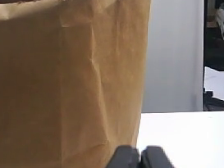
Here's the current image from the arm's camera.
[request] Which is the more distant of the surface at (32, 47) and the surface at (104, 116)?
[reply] surface at (104, 116)
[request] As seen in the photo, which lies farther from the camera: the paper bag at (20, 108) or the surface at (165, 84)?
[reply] surface at (165, 84)
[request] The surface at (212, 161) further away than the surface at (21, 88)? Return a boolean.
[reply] true
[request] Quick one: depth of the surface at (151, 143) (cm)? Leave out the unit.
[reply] 61.2
